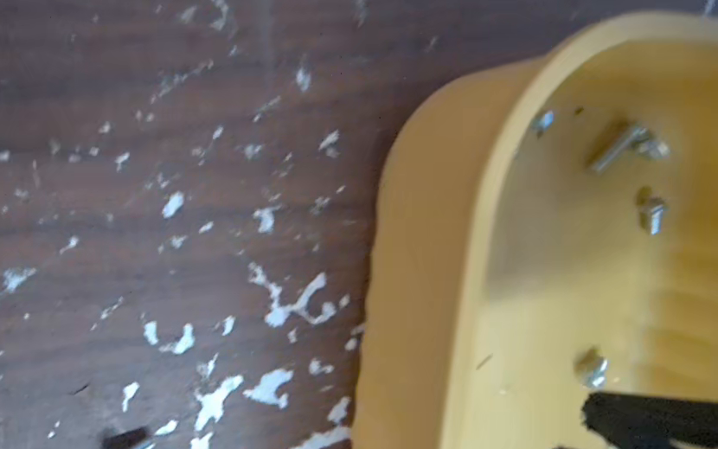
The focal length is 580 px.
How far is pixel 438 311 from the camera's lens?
160 mm

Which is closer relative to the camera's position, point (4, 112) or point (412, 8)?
point (4, 112)

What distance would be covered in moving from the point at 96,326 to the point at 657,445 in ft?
0.53

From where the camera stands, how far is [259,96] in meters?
0.18

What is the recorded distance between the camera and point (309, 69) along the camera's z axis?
19.0 cm

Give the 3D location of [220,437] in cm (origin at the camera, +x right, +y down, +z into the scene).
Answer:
(-4.8, 6.9, 19.4)

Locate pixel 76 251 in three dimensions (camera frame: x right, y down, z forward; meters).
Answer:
(-0.084, 0.007, 0.160)

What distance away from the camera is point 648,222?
0.27 m

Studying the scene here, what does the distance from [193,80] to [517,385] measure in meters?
0.17

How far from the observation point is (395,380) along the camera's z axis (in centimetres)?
18.4

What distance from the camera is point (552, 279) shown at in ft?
0.84

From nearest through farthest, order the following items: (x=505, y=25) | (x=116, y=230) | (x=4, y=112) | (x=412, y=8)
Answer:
(x=4, y=112)
(x=116, y=230)
(x=412, y=8)
(x=505, y=25)

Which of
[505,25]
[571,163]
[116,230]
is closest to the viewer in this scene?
[116,230]

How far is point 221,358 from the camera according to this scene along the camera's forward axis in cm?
19.0

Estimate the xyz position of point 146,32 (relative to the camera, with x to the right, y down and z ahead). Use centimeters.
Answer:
(-6.2, -5.2, 16.2)

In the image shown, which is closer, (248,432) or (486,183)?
(486,183)

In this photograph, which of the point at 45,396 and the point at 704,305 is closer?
the point at 45,396

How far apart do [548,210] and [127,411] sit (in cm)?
17.3

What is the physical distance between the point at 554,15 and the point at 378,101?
0.08m

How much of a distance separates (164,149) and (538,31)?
14.2 centimetres

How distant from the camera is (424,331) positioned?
0.17 meters

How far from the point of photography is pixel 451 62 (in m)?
0.22

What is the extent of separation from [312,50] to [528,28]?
85 mm
